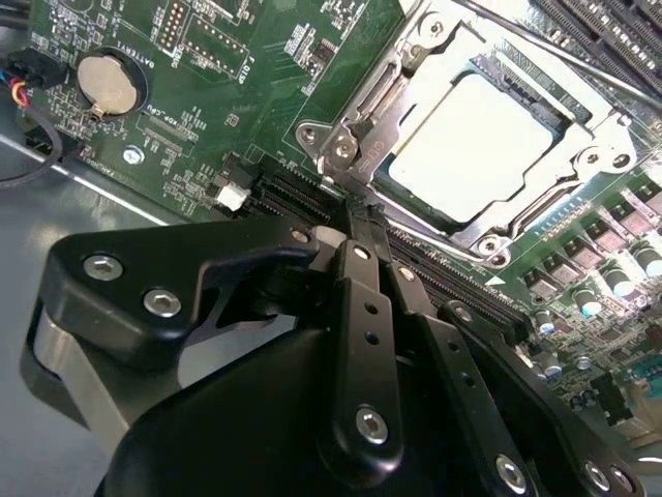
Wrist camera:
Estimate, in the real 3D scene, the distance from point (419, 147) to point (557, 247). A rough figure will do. ~3 inches
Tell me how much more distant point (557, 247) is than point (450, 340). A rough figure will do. ~3 inches
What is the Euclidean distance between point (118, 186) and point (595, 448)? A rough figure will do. ~7 inches
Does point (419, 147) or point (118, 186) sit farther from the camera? point (118, 186)
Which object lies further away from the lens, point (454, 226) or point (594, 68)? point (454, 226)
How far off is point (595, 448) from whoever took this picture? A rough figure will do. ~3 inches
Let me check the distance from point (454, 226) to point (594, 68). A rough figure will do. ~3 inches
